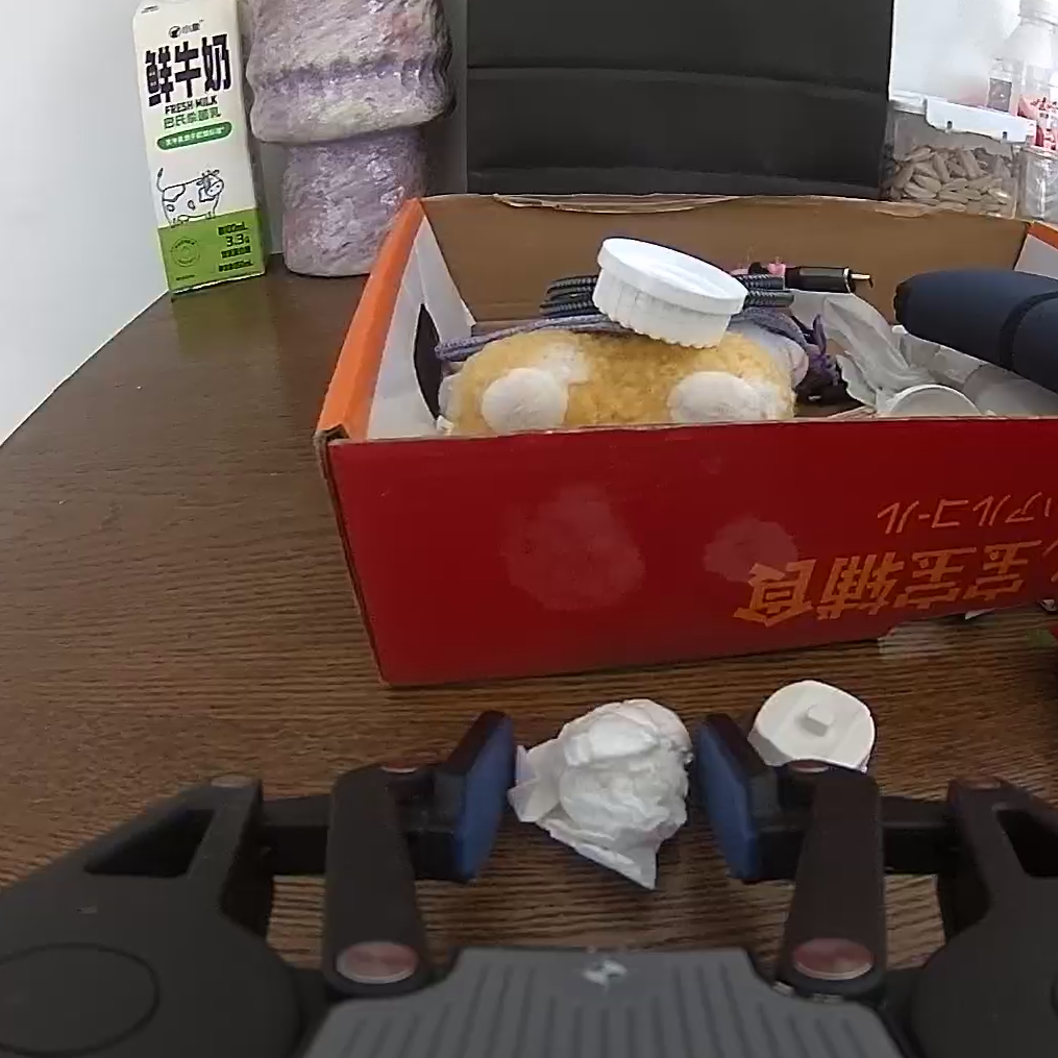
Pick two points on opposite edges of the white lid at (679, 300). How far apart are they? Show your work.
Physical size ≈ 3.6 cm
Endpoints: (599, 271), (730, 319)
Apparent size = √((730 − 599)² + (319 − 271)²) = 140 px
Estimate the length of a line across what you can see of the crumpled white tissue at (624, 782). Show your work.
Physical size ≈ 3.1 cm
Endpoints: (544, 742), (687, 814)
Apparent size = √((687 − 544)² + (814 − 742)²) = 160 px
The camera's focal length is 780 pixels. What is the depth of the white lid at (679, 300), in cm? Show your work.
Distance from the camera = focal length × physical size ÷ apparent size = 780 × 3.6 ÷ 140 = 20.1 cm
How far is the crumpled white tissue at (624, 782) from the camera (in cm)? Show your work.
Distance from the camera = focal length × physical size ÷ apparent size = 780 × 3.1 ÷ 160 = 15.1 cm
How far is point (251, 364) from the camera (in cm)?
35.0
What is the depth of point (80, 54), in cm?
42.0
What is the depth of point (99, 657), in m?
0.190
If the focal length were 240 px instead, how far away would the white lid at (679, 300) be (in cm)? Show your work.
Distance from the camera = focal length × physical size ÷ apparent size = 240 × 3.6 ÷ 140 = 6.2 cm
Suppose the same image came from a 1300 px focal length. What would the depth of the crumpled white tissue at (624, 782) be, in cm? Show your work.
Distance from the camera = focal length × physical size ÷ apparent size = 1300 × 3.1 ÷ 160 = 25.2 cm
